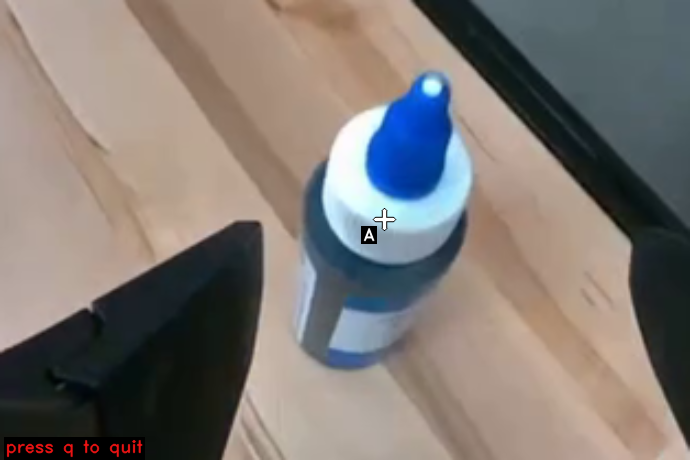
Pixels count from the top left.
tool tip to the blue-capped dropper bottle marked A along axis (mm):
15
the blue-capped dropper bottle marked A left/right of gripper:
left
